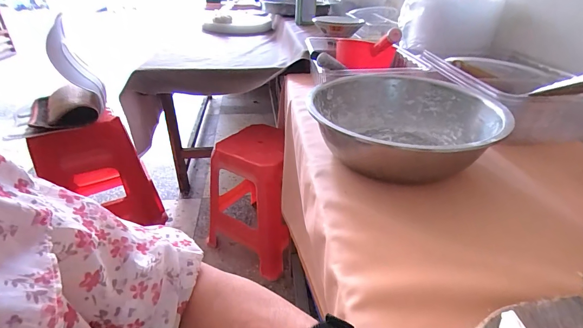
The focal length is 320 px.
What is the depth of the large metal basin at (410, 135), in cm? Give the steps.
Edge pixels: (306, 105), (514, 126)
True size ≈ 39.8 cm
Size in pixels = √((514 − 306)² + (126 − 105)²) = 209 px
Depth = focal length × true size ÷ size in pixels = 320 × 39.8 ÷ 209 = 60.9 cm
